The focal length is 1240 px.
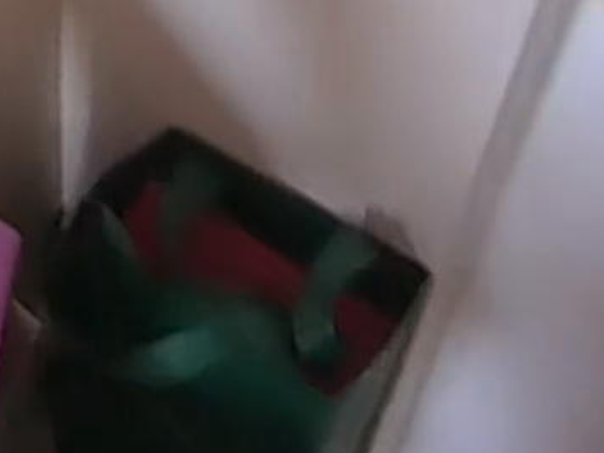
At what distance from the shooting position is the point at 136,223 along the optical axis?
2.119 ft

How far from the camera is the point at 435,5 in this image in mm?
533

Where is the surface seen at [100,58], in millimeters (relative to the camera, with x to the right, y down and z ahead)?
(-113, -94, 689)

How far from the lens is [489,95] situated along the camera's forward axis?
552 mm

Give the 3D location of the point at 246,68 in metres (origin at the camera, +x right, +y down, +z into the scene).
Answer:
(-0.028, -0.079, 0.622)

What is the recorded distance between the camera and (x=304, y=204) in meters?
0.66

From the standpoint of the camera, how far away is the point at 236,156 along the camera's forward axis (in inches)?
26.10

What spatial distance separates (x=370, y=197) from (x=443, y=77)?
3.82 inches

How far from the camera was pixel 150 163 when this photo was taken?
653mm

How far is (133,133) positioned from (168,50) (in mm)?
77

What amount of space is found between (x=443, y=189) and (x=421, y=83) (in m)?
0.06

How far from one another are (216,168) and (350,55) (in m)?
0.11

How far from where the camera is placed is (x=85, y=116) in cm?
72.6

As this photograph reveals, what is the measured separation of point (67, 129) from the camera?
73.6 centimetres

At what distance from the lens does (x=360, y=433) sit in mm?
733

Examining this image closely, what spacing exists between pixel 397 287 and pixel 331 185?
2.46 inches

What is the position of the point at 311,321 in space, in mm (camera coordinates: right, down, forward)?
(4, 46, 598)
